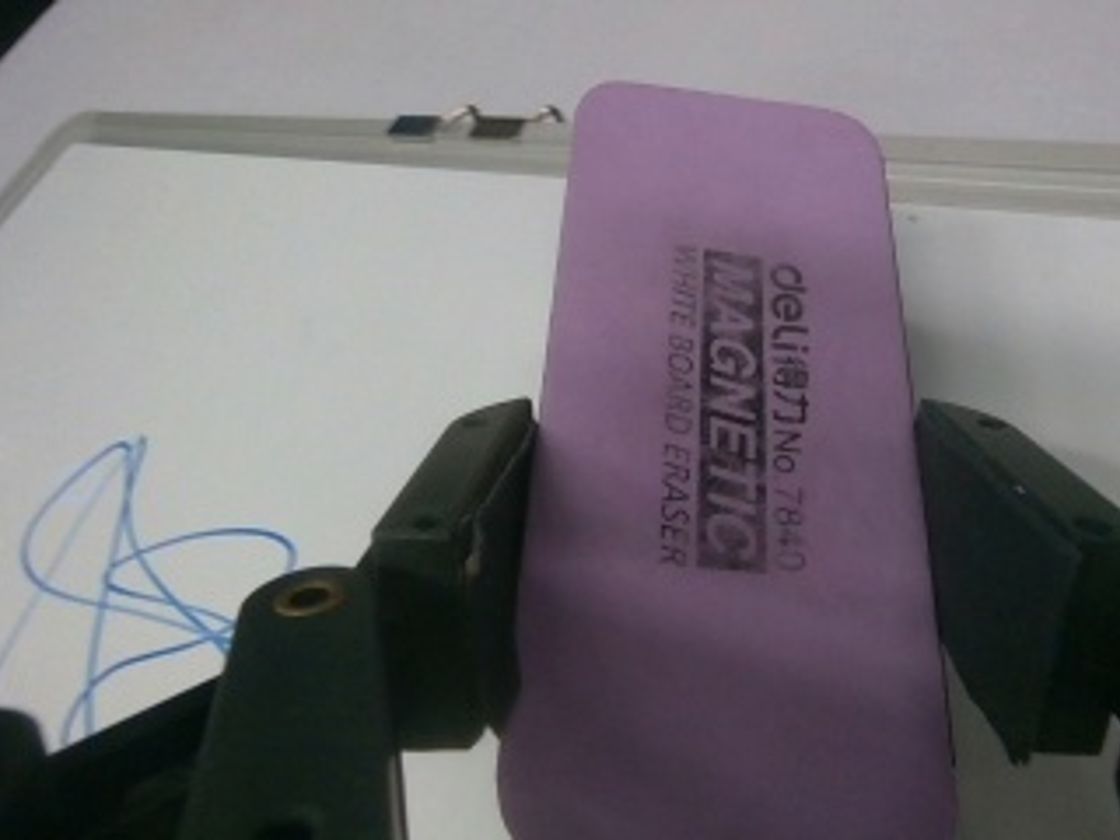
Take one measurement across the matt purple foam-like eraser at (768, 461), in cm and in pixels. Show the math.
Real size ~ 4.4 cm
Opposite edges: (537, 461), (915, 461)
Apparent size = 915 - 537 = 378 px
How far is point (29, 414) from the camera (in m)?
0.24
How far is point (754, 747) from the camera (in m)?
0.08
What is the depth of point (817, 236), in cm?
10.0
